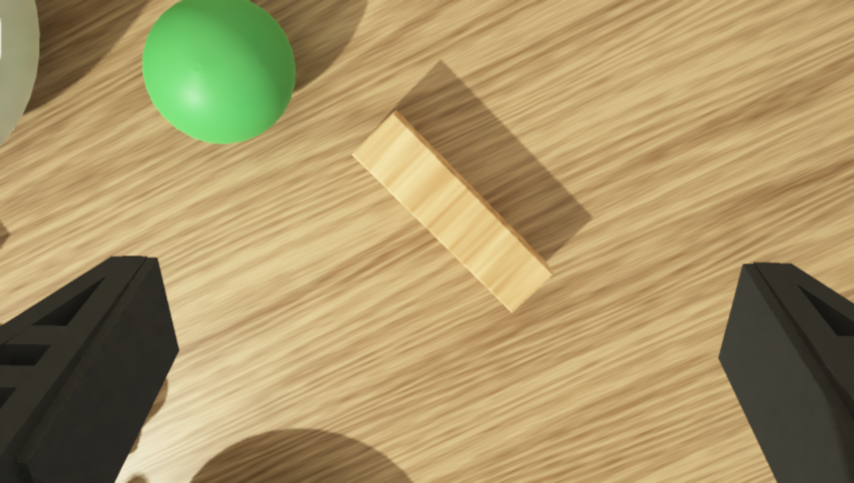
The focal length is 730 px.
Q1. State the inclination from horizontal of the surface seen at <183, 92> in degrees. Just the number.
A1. 23

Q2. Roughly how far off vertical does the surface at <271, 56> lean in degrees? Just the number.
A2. 33

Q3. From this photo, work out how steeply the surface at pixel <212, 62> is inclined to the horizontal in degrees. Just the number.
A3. 9

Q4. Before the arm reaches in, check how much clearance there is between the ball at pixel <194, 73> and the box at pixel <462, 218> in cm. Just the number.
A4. 3

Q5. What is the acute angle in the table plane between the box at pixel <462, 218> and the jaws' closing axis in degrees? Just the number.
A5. 45

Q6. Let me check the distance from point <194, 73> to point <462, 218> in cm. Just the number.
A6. 11

